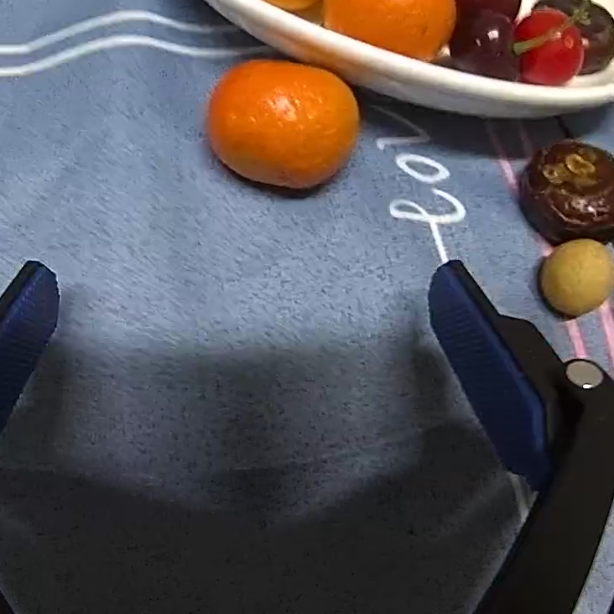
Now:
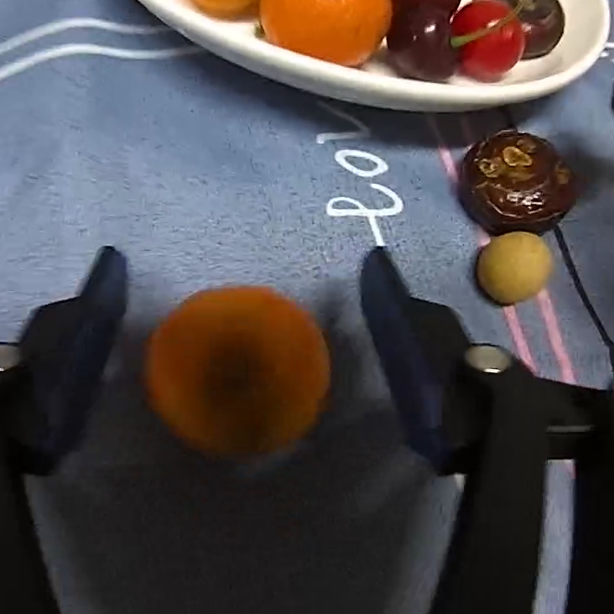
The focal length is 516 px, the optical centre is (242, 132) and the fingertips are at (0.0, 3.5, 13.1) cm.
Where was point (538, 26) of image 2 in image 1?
[595, 41]
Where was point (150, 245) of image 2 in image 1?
[202, 239]
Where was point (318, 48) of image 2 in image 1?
[384, 43]
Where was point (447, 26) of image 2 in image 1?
[510, 31]
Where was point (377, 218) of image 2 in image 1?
[439, 224]
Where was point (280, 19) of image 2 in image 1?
[346, 14]
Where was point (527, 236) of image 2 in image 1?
[591, 244]
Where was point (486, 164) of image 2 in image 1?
[549, 170]
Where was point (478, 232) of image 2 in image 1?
[539, 242]
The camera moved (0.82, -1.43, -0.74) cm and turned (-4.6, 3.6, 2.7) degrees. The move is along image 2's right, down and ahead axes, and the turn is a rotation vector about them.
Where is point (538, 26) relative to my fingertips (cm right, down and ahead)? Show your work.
In image 1: (595, 41)
Lens distortion: too large to triangulate
Estimated depth ~ 18.4 cm
Right of the camera ~ 12.2 cm
Down from the camera ~ -4.3 cm
Offset = (right, down, depth) - fingertips = (12.2, -4.3, 18.4) - (0.0, 3.5, 13.1) = (12.2, -7.8, 5.3) cm
Is that point where the fingertips would close? no
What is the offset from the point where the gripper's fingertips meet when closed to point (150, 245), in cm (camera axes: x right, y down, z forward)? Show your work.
In image 1: (202, 239)
Lens distortion: small
Without the rotation = (202, 239) rotated by (4.6, -3.6, -2.7) degrees = (174, 199)
Disparity in y = 199 - 245 = -46 px
Pixels from centre = 199 - 132 = 67 px
Depth = (focal length * move down - pixels from centre * move ahead) / disparity = (516 * (-1.43) - 67 * (-0.74)) / (-46) = (-737.88 - (-49.58)) / (-46) = -688.3 / (-46) = 15.0 cm
Right of the camera = (x - centre x) * depth / focal length = (150 - 242) * 15.0 / 516 = -2.7 cm
Down from the camera = (y - centre y) * depth / focal length = (245 - 132) * 15.0 / 516 = 3.3 cm
Offset = (right, down, depth) - fingertips = (-2.7, 3.3, 15.0) - (0.0, 3.5, 13.1) = (-2.7, -0.2, 1.9) cm
Is that point where the fingertips would close? no
